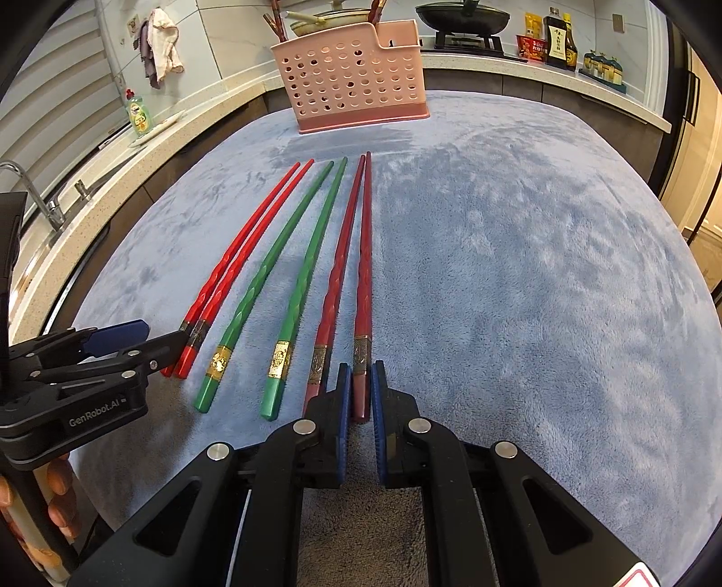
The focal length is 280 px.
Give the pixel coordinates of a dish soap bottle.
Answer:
(139,115)

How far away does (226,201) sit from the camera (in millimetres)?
258

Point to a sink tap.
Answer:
(27, 190)

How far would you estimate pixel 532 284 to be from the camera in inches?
5.25

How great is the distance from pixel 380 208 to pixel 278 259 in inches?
3.18

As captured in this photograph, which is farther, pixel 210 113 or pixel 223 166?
pixel 210 113

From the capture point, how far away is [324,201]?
0.214 m

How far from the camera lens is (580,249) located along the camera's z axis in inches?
5.51

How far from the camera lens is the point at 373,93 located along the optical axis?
0.282 meters

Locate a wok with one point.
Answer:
(465, 16)

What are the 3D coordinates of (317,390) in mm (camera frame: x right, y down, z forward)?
(-20, 39, 121)

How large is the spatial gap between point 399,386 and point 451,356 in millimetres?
28

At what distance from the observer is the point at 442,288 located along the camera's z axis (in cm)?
14.4

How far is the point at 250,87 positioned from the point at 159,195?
424 mm

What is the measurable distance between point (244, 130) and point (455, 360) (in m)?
0.568

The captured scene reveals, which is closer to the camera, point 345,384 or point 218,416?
point 345,384

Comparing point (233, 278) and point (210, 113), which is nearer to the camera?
point (233, 278)

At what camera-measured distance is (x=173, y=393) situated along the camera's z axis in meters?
0.136

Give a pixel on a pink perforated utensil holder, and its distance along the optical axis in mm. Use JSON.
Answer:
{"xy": [356, 76], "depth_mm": 262}

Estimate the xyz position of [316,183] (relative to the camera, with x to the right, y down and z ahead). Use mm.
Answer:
(-41, -106, 229)

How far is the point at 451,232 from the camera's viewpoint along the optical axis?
0.547 feet
